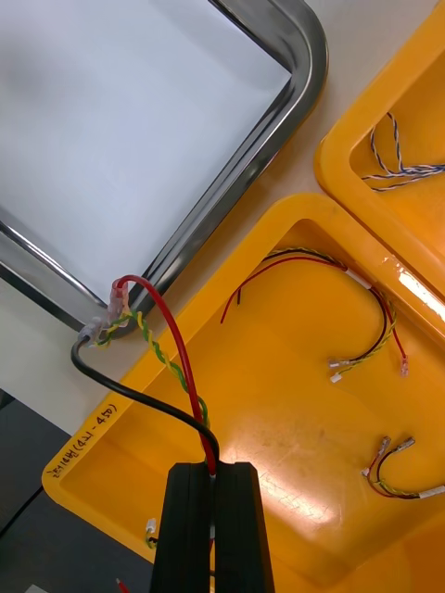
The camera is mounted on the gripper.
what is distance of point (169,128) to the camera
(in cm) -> 25.2 centimeters
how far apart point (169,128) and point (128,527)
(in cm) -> 31.5 centimeters
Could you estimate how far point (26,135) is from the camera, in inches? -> 10.3 inches
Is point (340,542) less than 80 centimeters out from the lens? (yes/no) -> Yes
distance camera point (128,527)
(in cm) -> 30.1 centimeters
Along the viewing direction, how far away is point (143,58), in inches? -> 9.4 inches
